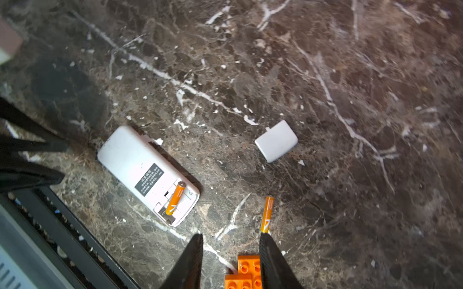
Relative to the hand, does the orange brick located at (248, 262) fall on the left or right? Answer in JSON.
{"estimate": "right"}
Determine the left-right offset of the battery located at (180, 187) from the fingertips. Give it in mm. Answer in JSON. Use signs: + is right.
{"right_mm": -55}
